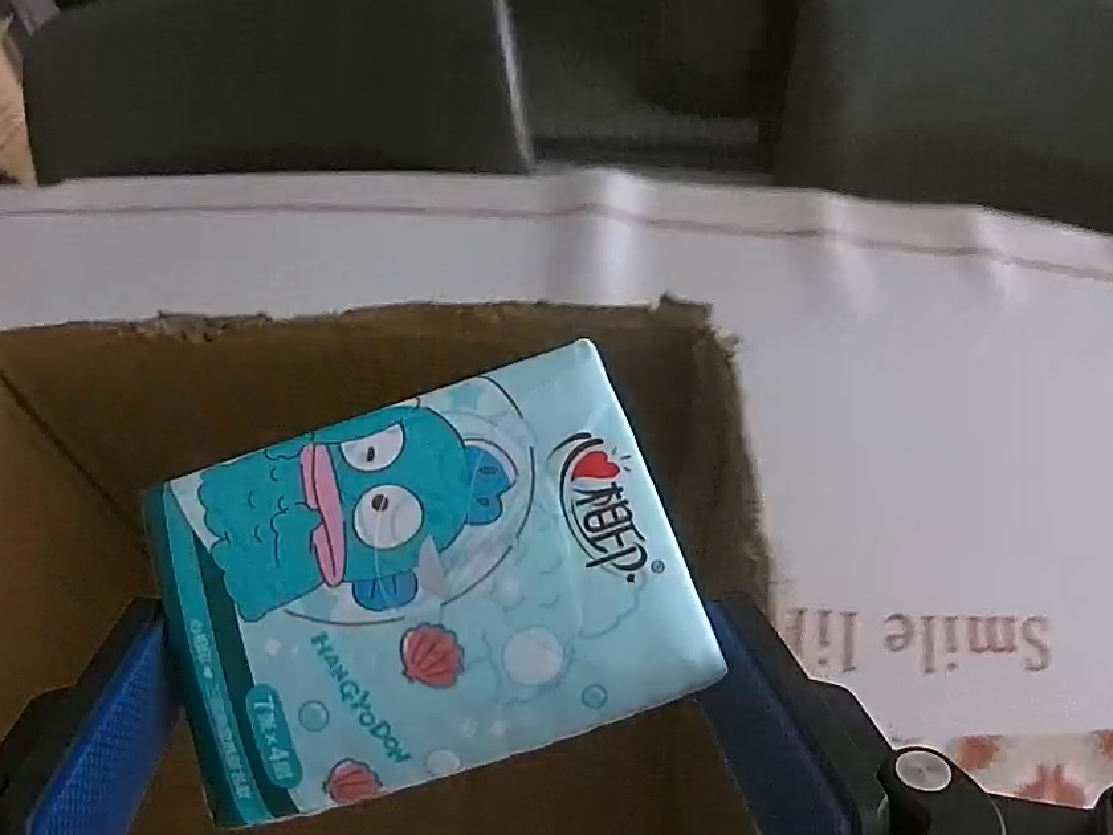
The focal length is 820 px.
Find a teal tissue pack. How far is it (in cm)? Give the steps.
Pixel: (427, 565)
Opposite edges: (359, 415), (479, 769)
Span in the image = sqrt((479 - 359)^2 + (769 - 415)^2) = 374 px
Physical span ≈ 5.0 cm
Depth = focal length * physical span / span in the image = 820 * 5.0 / 374 = 11.0 cm
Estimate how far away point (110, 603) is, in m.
0.32
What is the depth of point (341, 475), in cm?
11.0
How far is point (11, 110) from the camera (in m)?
1.50
